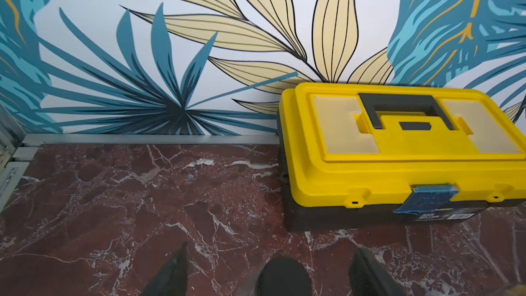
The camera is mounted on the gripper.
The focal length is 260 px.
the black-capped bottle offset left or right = right 0.7 cm
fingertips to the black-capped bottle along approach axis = 2.0 cm
